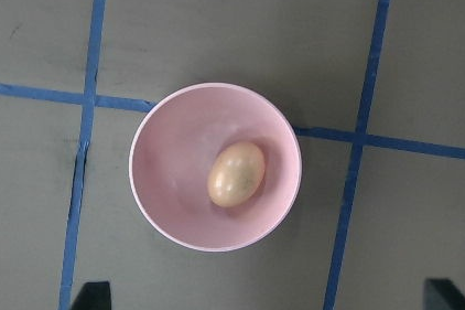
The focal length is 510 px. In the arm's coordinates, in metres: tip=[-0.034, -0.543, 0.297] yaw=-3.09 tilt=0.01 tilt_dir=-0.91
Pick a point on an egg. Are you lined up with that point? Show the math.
Egg: pixel (237, 173)
Where the gripper would land: (241, 149)
Error right in the picture ~ -0.004 m
Error up in the picture ~ -0.018 m
Picture right, in the arm's axes = (cos(yaw), sin(yaw)) = (cos(-3.09), sin(-3.09)) = (-0.999, -0.052)
Picture up, in the arm's axes = (-sin(yaw), cos(yaw)) = (0.052, -0.999)
Move = error right * picture right + error up * picture up = -0.004 * (-0.999, -0.052) + (-0.018) * (0.052, -0.999) = (0.003, 0.018) m
New position = tip + move = (-0.034, -0.543) + (0.003, 0.018) = (-0.031, -0.525) m
Distance to move = sqrt(0.003**2 + 0.018**2) = 0.018 m
Lined up (within 0.02 m)? 0.018 < 0.02, so yes
